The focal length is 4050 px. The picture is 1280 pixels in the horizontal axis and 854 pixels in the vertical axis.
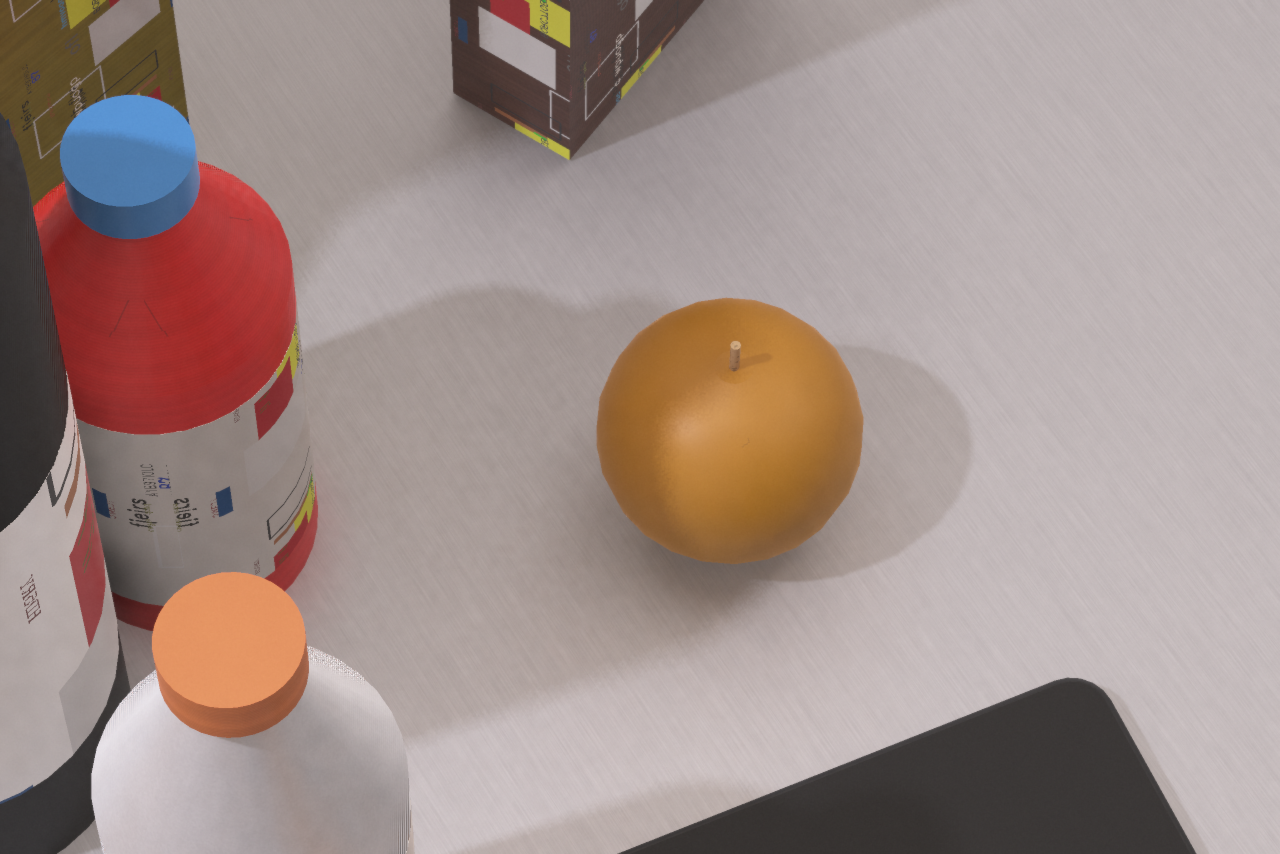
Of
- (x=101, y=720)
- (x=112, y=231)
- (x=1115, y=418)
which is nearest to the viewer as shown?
(x=112, y=231)

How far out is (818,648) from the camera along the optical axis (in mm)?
1026

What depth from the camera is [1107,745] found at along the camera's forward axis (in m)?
1.004

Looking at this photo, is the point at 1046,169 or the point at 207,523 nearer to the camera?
the point at 207,523

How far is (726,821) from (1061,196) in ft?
0.696

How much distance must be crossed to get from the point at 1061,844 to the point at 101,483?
249 mm

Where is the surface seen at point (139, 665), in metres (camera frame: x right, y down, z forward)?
(-0.126, 0.060, 1.020)

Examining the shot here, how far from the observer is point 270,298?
3.064 ft

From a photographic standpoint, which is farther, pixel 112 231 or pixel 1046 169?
pixel 1046 169

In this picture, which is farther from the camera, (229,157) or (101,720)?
(229,157)

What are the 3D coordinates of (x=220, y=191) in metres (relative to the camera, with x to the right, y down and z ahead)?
(-0.096, -0.054, 0.928)

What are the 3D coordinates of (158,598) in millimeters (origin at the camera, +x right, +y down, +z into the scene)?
(-120, 43, 1009)

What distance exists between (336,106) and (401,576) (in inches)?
5.81

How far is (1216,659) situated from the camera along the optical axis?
3.367 feet

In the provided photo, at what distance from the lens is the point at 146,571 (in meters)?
0.997

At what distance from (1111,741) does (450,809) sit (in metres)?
0.165

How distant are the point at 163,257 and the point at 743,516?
16.9 centimetres

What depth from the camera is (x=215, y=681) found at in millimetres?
788

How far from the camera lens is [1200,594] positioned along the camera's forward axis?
103.6 cm

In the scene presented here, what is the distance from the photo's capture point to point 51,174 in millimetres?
1041

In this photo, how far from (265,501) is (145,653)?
0.204 ft

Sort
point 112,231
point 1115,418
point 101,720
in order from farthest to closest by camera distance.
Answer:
1. point 1115,418
2. point 101,720
3. point 112,231

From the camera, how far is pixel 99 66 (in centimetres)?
102.6
